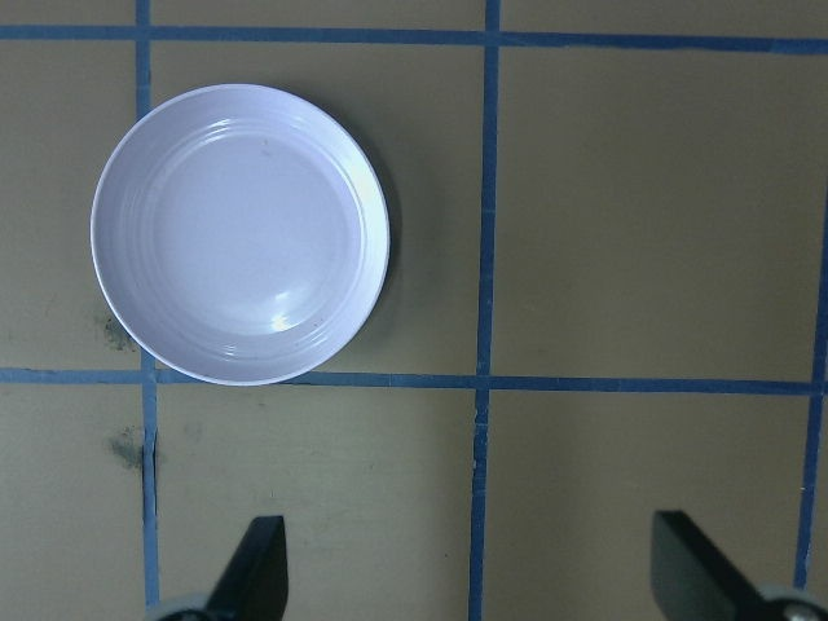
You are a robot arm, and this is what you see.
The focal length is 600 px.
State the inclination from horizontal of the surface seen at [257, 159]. 4 deg
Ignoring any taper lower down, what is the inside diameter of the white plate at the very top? 7.4 inches
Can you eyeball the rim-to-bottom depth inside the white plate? 0.9 inches
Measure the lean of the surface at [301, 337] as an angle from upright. 62 deg
